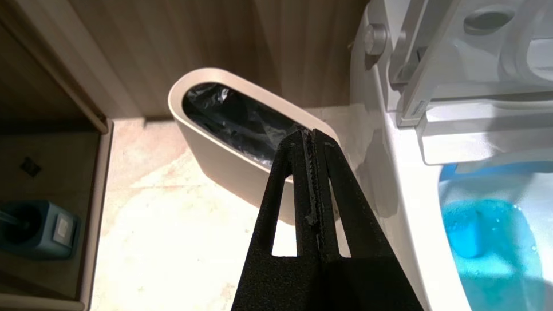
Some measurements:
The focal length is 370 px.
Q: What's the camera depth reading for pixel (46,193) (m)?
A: 0.930 m
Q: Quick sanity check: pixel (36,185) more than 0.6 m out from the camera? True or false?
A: true
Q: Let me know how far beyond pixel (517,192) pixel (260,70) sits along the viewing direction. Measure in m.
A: 0.204 m
